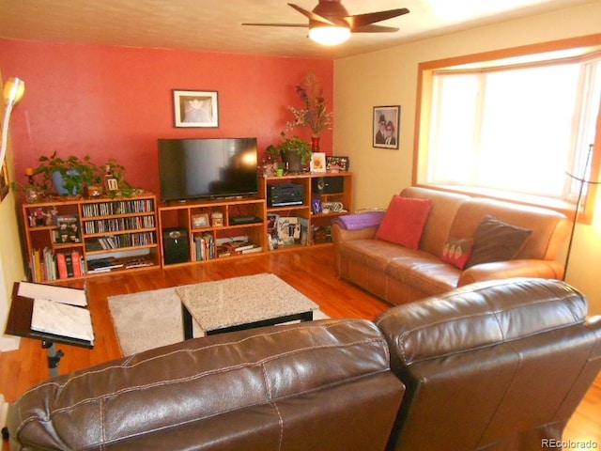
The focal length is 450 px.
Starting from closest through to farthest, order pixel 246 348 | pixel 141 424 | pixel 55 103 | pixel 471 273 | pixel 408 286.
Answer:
pixel 141 424 → pixel 246 348 → pixel 471 273 → pixel 408 286 → pixel 55 103

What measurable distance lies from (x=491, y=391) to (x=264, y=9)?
9.72 ft

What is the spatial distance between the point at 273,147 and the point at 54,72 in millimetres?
2460

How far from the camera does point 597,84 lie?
3.46 metres

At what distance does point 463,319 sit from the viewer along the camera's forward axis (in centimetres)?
123

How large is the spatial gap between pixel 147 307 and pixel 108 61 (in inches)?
107

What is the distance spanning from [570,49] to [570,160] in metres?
0.92

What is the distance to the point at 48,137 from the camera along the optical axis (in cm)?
465

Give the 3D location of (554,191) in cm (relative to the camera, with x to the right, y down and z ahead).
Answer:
(222, -30, 393)

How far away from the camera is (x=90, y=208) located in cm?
453

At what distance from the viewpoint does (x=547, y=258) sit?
320 cm

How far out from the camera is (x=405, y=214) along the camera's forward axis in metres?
4.22

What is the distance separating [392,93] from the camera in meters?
5.02

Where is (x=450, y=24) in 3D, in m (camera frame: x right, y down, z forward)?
(1.27, -1.70, 3.80)

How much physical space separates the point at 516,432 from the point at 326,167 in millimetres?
4635

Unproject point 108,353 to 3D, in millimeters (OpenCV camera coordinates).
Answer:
(-1327, 885, 3100)

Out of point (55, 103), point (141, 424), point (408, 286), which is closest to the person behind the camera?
point (141, 424)

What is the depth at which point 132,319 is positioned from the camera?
359 centimetres

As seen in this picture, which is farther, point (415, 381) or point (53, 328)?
point (53, 328)

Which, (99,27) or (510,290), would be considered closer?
(510,290)

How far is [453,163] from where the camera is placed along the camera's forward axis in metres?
4.75

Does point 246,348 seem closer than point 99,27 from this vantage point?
Yes

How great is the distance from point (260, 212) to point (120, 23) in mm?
2535
